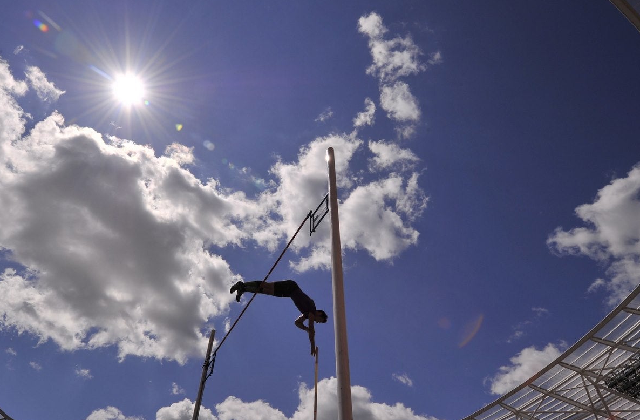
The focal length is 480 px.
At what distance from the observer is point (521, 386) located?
22.9 m

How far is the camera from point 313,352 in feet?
28.2

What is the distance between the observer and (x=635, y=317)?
19.7 m

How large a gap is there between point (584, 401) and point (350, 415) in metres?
23.1

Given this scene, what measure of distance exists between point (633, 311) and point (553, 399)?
7.10 meters

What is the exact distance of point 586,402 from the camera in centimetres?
2346

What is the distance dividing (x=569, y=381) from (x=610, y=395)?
6.65 feet

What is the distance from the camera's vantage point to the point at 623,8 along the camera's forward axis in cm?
1248

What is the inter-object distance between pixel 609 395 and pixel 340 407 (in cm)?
2287

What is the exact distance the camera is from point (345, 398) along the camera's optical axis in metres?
5.52

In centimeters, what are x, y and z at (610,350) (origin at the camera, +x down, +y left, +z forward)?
(605, -1244, 2083)

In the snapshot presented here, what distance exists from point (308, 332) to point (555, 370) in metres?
18.0

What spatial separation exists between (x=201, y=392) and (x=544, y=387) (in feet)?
56.9

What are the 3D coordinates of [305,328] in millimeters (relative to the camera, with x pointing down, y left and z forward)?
(2357, 309, 9363)

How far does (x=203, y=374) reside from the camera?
14.3 metres

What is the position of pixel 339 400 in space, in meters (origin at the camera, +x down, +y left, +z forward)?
(2.22, -0.22, 5.47)

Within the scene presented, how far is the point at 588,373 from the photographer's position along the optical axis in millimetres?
21806

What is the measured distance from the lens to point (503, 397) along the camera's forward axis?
23488mm
